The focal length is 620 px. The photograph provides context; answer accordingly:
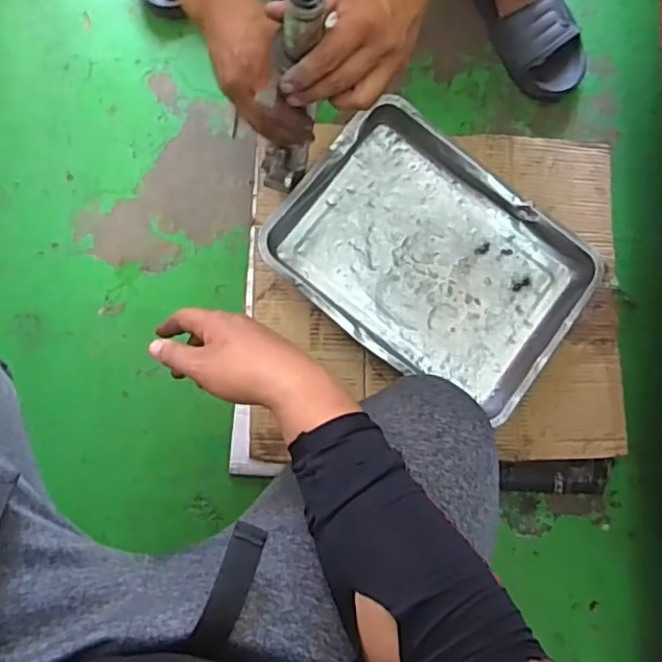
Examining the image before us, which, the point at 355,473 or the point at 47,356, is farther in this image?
the point at 47,356

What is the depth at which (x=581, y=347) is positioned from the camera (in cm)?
84.7

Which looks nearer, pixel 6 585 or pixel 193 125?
pixel 6 585

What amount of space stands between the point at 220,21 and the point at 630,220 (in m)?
0.64

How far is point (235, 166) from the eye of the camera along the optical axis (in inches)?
33.63

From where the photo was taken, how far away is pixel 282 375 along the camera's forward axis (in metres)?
0.47

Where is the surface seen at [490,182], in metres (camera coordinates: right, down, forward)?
(0.213, -0.199, 0.829)

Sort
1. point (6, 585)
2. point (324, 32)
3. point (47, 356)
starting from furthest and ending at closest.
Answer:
point (47, 356) → point (324, 32) → point (6, 585)

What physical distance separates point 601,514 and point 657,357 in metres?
0.23

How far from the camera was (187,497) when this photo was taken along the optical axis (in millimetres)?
802

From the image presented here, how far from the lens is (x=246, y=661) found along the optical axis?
43.3 centimetres

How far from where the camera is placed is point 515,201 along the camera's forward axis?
832 mm

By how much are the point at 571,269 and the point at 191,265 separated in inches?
20.15

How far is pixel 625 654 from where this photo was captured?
0.85m

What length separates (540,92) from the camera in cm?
88.7

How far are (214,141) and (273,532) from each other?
57.1cm

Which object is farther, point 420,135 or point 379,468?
point 420,135

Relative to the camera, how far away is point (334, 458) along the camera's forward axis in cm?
44.0

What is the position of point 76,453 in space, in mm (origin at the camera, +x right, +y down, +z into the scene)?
(-322, 155, 784)

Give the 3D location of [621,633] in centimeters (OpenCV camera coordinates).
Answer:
(39.9, 41.5, 84.9)

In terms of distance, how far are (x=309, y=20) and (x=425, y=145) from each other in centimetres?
39.7

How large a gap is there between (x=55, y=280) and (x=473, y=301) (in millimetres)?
557

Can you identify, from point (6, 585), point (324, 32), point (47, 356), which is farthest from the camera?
point (47, 356)
